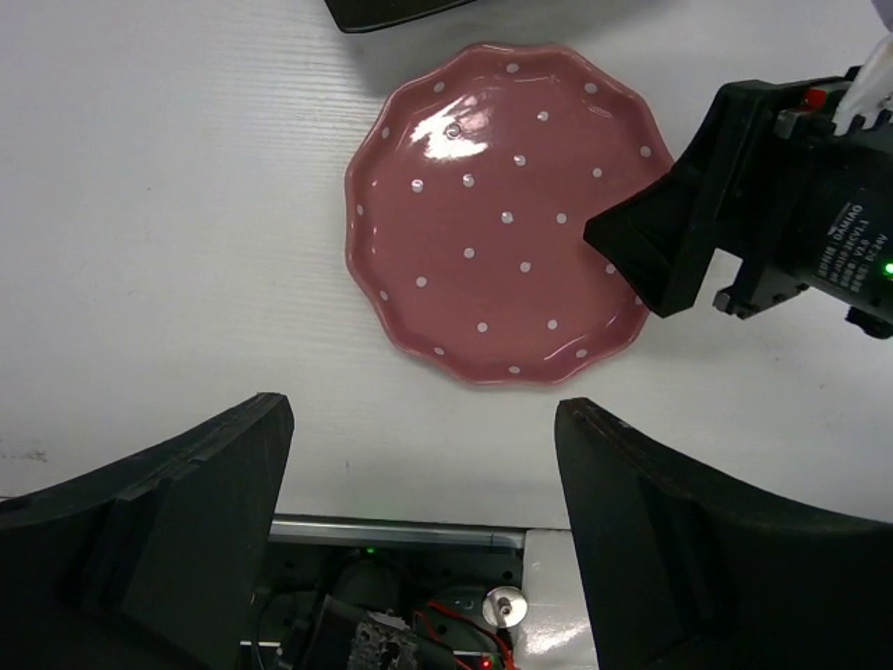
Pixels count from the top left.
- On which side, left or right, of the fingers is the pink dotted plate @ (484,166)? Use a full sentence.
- With respect to the fingers, the pink dotted plate @ (484,166) is located on the right.
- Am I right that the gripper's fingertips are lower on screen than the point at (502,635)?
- No.
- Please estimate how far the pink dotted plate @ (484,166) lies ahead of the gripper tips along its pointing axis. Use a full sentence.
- The remaining forward travel before the fingers are even with the pink dotted plate @ (484,166) is 19.7 cm.
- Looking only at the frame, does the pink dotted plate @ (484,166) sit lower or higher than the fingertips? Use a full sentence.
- The pink dotted plate @ (484,166) is higher in the frame.
